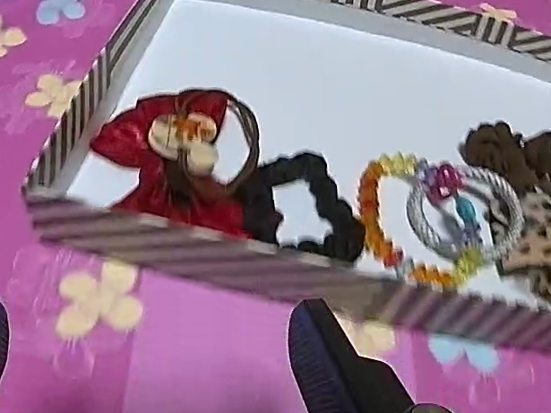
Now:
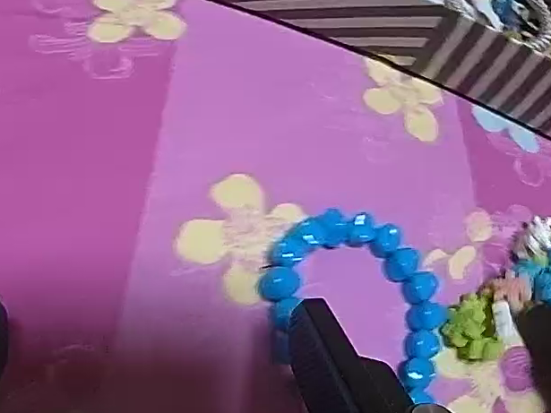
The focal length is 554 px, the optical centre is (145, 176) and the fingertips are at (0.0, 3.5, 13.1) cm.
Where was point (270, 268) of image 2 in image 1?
out of view
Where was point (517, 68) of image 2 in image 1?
[468, 309]
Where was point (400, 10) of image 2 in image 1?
[343, 280]
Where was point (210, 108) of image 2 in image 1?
[165, 400]
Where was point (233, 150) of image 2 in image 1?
out of view
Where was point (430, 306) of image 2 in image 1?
out of view
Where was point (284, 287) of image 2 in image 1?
out of view
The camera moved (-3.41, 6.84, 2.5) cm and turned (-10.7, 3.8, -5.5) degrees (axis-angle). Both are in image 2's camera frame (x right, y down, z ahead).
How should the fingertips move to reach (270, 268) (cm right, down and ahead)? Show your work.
Same point in image 1: out of view, so can't triangulate
Depth by eye ≈ 15.0 cm
Right of the camera ≈ 3.5 cm
Down from the camera ≈ 2.6 cm
From the fingertips = (right, down, depth) - fingertips = (3.5, 2.6, 15.0) - (0.0, 3.5, 13.1) = (3.5, -0.9, 1.9) cm
If I closed now, would that point be between the fingertips? no
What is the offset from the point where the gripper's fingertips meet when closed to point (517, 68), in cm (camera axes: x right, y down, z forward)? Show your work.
Same point in image 1: (468, 309)
Lens distortion: too large to triangulate
Depth by eye ≈ 17.4 cm
Right of the camera ≈ 14.2 cm
Down from the camera ≈ -4.1 cm
From the fingertips = (right, down, depth) - fingertips = (14.2, -4.1, 17.4) - (0.0, 3.5, 13.1) = (14.2, -7.6, 4.3) cm
If I closed now, would that point be between the fingertips? no
